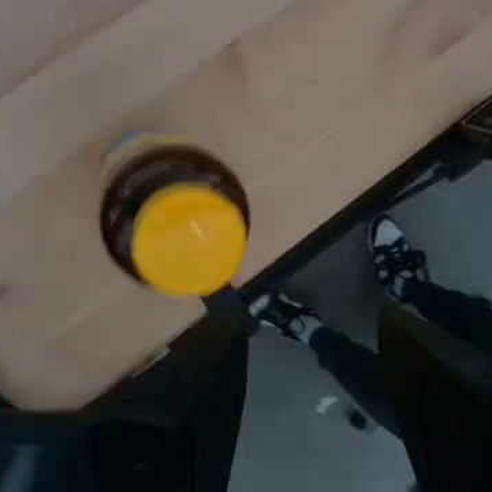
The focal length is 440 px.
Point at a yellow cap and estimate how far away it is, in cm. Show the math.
Pixel: (187, 227)
Opposite edges: (131, 239), (245, 239)
Span in the image = 245 - 131 = 114 px
True span ~ 4.7 cm
Depth = focal length * true span / span in the image = 440 * 4.7 / 114 = 18.1 cm
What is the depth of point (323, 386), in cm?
154.2
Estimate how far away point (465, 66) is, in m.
0.358
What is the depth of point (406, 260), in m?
1.414
